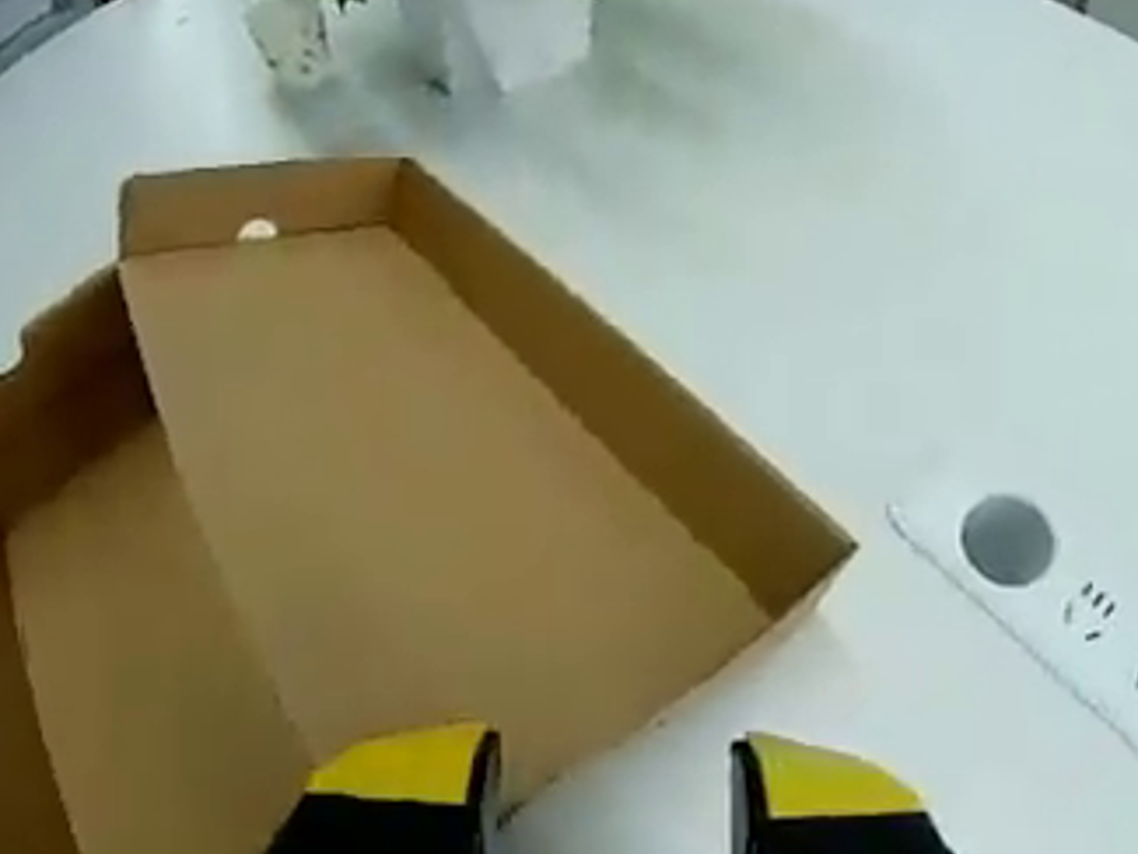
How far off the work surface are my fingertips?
Roughly 4.6 in.
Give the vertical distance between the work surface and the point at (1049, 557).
Roughly 0.0 in.
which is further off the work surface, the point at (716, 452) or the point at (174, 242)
The point at (174, 242).
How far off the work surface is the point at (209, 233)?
Roughly 2.9 in.
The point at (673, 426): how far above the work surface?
Roughly 1.5 in.
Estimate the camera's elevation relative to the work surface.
Roughly 9.9 in.
